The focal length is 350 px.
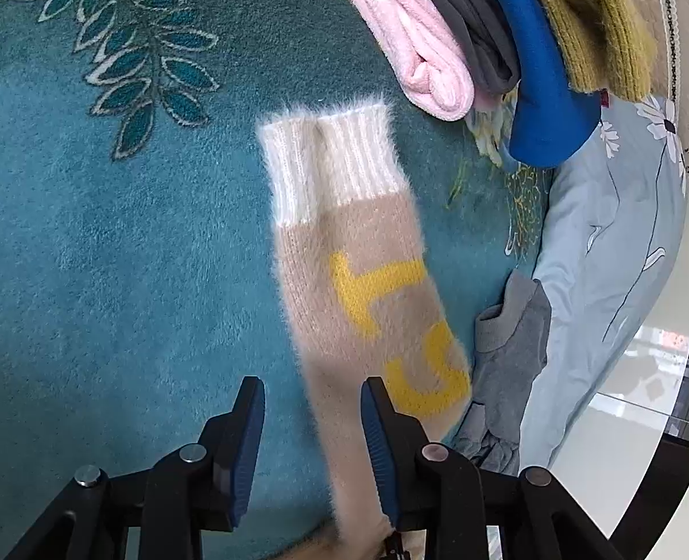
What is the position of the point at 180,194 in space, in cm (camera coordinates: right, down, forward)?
(-6.7, -3.6, 13.1)

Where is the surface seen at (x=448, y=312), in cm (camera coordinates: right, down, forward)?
(9.4, 2.8, 30.8)

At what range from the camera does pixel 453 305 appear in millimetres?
312

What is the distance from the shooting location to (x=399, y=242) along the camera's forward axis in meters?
0.191

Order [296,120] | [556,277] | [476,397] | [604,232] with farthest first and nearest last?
1. [604,232]
2. [556,277]
3. [476,397]
4. [296,120]

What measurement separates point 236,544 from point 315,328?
0.165m

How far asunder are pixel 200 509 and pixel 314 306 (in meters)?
0.126

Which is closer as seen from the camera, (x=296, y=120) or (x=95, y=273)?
(x=95, y=273)

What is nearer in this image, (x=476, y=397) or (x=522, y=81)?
(x=522, y=81)

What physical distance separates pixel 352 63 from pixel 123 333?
19.1 cm

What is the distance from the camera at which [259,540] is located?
197mm

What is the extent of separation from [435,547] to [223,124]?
0.163 metres

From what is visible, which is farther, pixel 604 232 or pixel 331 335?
pixel 604 232

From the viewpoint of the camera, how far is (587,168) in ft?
1.474

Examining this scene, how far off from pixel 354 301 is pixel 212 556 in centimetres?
19.7

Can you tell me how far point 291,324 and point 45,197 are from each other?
0.435 ft

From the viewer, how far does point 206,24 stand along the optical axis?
120 mm

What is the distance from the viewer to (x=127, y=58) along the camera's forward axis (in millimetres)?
100

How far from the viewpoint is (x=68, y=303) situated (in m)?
0.103

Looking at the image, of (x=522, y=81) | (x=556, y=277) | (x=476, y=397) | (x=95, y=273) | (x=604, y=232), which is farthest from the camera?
(x=604, y=232)

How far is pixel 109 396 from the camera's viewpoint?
0.119 metres

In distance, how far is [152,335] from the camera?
13.1 centimetres

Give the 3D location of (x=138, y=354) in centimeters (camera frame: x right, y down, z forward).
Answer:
(-8.6, 3.1, 12.8)
